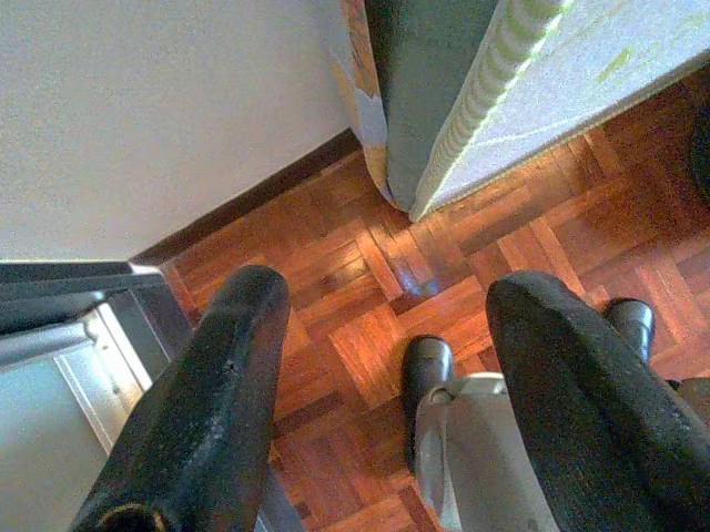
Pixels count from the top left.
1. How far apart, point to point, are the surface at (686, 120) and the surface at (318, 191) (cm)? Number only.
54.0
2. between the surface at (580, 430) and the surface at (686, 120) which is further from camera
surface at (686, 120)
3. Depth estimate for the surface at (670, 287), please. Answer in cm. Number only.
64.2
